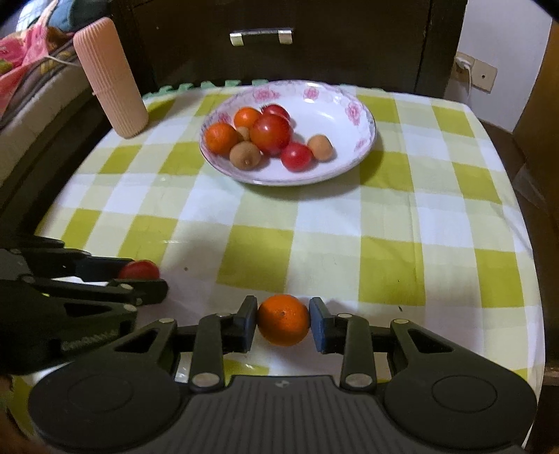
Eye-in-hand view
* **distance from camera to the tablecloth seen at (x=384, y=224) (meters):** 0.217
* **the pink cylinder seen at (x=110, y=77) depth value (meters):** 0.226
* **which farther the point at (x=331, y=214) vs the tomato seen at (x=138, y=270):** point at (x=331, y=214)
